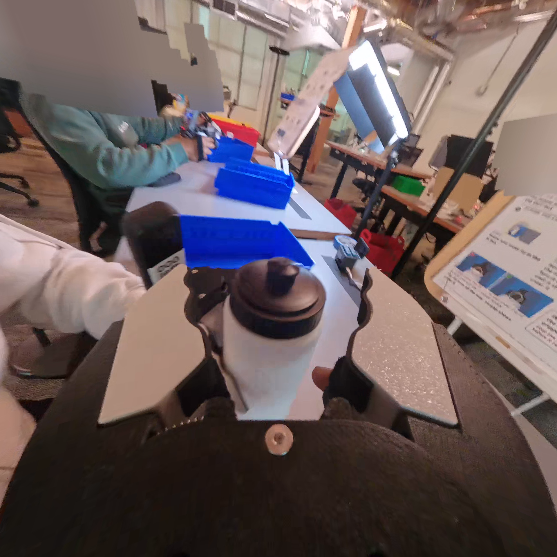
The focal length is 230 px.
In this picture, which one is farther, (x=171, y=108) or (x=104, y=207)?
(x=171, y=108)

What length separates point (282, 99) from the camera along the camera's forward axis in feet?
13.60

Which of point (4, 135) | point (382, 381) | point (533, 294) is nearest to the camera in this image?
point (382, 381)

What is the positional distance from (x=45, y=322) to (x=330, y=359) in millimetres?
454

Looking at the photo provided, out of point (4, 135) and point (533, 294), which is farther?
point (4, 135)

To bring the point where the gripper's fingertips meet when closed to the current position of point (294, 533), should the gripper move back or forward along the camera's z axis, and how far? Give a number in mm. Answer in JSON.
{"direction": "back", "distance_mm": 106}

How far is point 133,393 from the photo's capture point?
62mm

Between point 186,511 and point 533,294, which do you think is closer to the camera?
point 186,511

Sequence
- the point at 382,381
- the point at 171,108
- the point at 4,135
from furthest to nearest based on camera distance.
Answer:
the point at 4,135, the point at 171,108, the point at 382,381

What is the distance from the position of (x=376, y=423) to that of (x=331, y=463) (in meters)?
0.03

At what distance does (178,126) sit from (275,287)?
1092 millimetres

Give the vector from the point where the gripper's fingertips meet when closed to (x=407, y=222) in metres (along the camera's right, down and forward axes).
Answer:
(1.469, -0.622, 2.508)

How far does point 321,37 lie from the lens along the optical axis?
498.9 cm

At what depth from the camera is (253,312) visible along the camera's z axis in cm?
13.6

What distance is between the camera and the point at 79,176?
817 mm

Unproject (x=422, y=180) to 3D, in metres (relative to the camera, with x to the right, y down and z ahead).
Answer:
(1.474, -1.008, 2.391)

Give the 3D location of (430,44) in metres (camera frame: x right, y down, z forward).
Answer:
(2.599, -3.991, 3.992)

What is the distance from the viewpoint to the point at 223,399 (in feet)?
0.20

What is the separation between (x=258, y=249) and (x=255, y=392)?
520 millimetres

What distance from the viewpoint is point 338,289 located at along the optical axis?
645 millimetres

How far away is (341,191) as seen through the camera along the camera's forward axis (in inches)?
168.65

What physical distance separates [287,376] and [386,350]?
10.4 centimetres

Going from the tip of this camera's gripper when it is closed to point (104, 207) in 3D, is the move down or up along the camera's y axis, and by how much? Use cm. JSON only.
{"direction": "up", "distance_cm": 26.3}

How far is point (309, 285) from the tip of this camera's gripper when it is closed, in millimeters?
29

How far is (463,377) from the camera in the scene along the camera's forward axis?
0.07 m

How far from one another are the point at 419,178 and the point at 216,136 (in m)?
2.25

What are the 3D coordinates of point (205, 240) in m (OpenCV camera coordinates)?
(-0.185, -0.095, 0.592)
